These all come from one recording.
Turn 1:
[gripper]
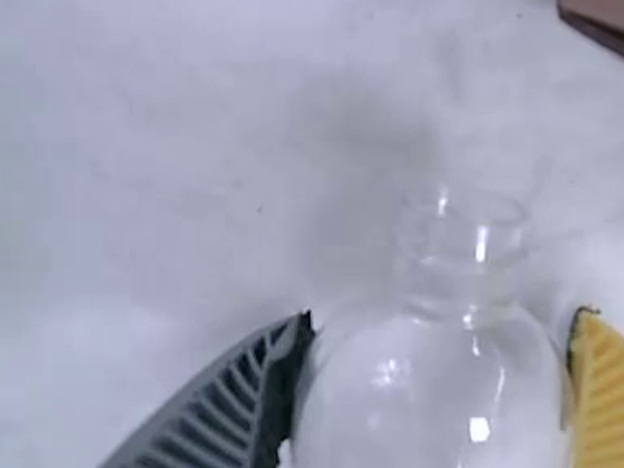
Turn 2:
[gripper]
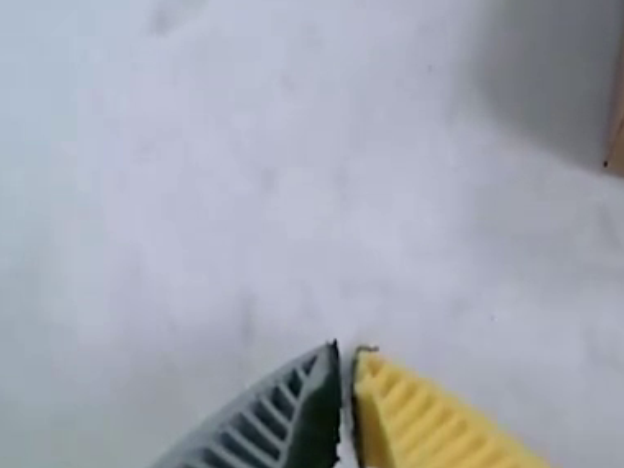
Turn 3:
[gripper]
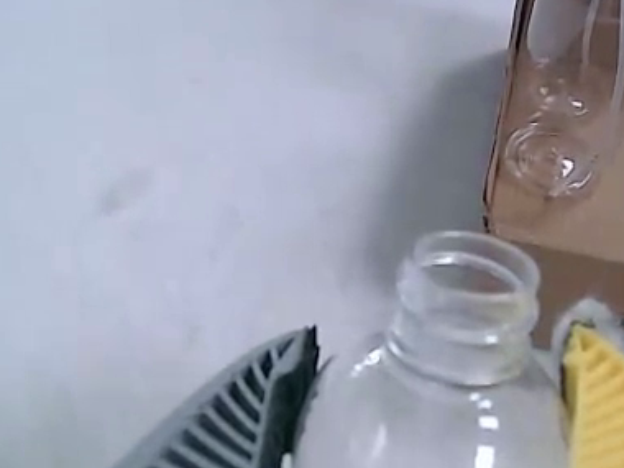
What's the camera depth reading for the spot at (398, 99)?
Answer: 30.7 centimetres
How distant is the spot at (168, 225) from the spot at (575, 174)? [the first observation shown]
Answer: 6.8 centimetres
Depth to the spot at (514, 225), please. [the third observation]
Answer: 25.9 centimetres
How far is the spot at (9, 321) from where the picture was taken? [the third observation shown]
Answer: 25.2 centimetres
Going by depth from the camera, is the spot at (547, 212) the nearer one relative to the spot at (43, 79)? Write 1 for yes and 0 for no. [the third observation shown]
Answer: 1
